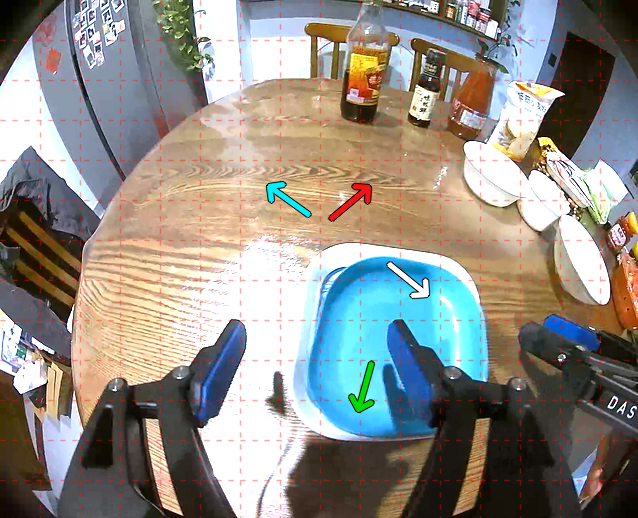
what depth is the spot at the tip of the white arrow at About 0.186m.
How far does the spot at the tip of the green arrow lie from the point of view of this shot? About 0.139m.
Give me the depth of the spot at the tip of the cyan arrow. About 0.268m.
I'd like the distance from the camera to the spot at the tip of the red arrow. About 0.274m.
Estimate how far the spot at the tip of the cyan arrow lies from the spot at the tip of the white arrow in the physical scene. About 0.201m.
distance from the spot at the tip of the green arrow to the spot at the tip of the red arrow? About 0.231m.
